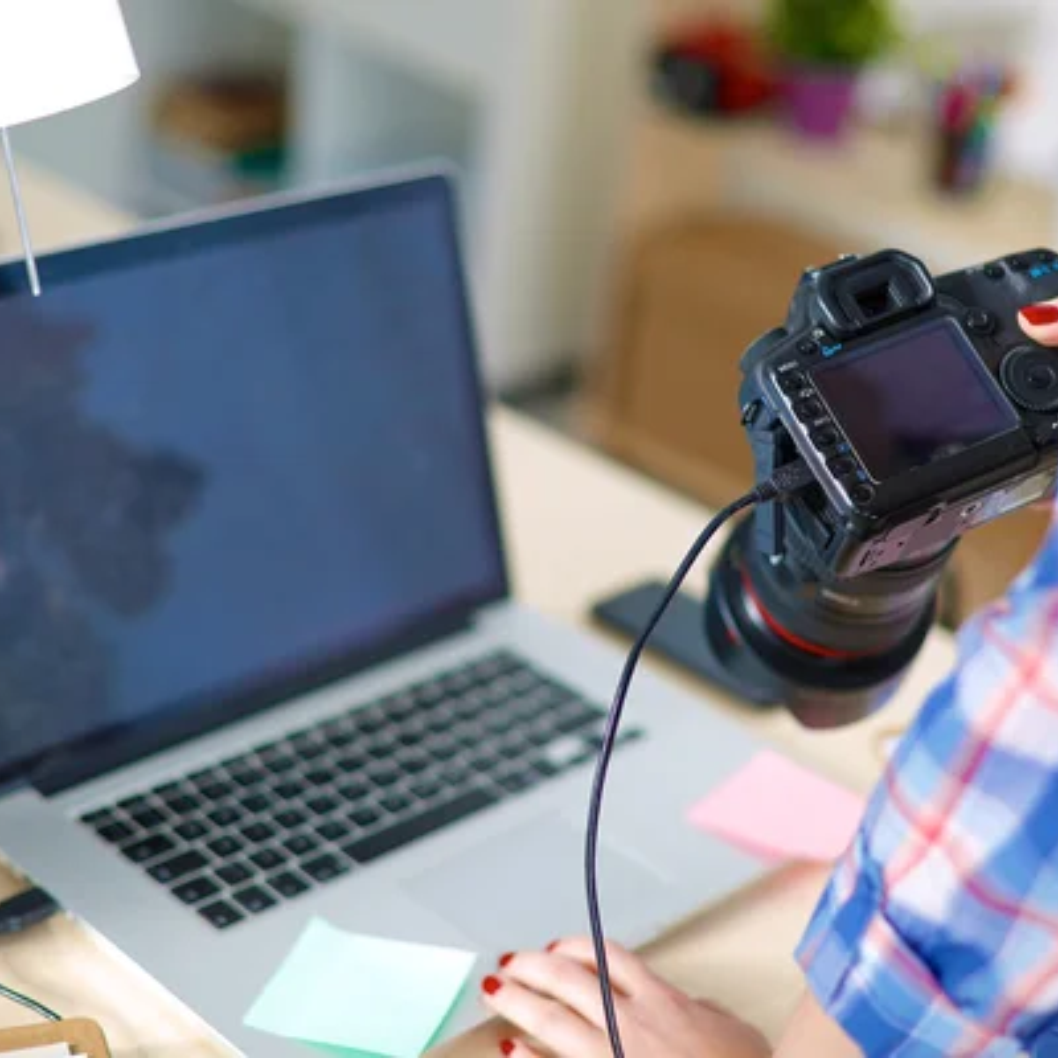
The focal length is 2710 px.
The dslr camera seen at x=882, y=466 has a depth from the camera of 1.10 metres.
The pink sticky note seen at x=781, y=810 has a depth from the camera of 1.33 metres.
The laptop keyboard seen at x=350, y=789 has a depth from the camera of 1.30 metres.
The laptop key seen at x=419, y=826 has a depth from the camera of 1.29 metres.
